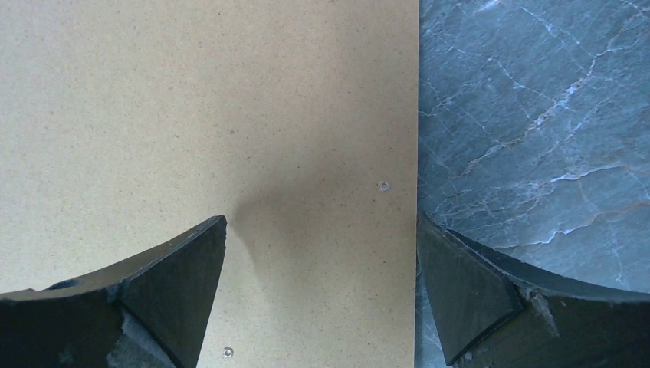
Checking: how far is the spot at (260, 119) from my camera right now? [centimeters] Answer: 16.0 centimetres
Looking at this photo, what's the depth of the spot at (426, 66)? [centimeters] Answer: 14.8 centimetres
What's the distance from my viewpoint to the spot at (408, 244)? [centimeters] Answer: 15.3 centimetres
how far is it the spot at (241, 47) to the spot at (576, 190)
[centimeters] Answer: 16.0 centimetres
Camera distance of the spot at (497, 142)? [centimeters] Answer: 14.1 centimetres
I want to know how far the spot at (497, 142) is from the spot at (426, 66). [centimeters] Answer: 4.6 centimetres
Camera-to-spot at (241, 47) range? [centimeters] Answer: 16.0 centimetres
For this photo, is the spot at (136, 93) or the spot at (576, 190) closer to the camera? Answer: The spot at (576, 190)
